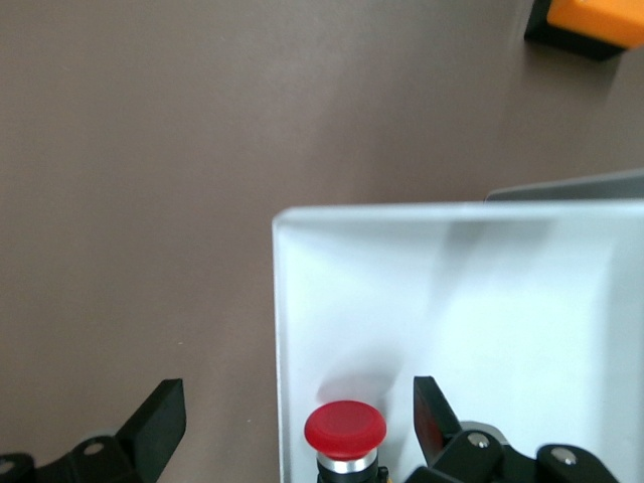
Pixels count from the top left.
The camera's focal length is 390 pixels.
To line the hand up with the red button at pixel x=343, y=430, how far left or right, and how far up or down? In centimetres, please. Round it. Answer in a sentence.
Answer: Pointing the fingers straight at the red button at pixel x=343, y=430 calls for a shift of 2 centimetres to the right and 3 centimetres down.
left or right of the jaws: the yellow-orange-capped button at pixel x=614, y=22
Answer in a sentence.
Answer: For alignment with the yellow-orange-capped button at pixel x=614, y=22, the direction of travel is right.
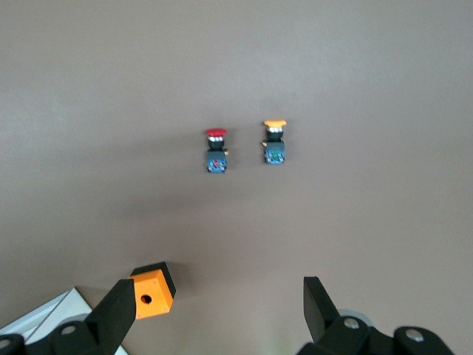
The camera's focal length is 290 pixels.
To line the hand up with the red cap, how far left or right, and how far up or down? In centimetres, please. Round it. Answer in a sentence.
Answer: Pointing the fingers straight at the red cap calls for a shift of 3 centimetres to the left and 10 centimetres up.
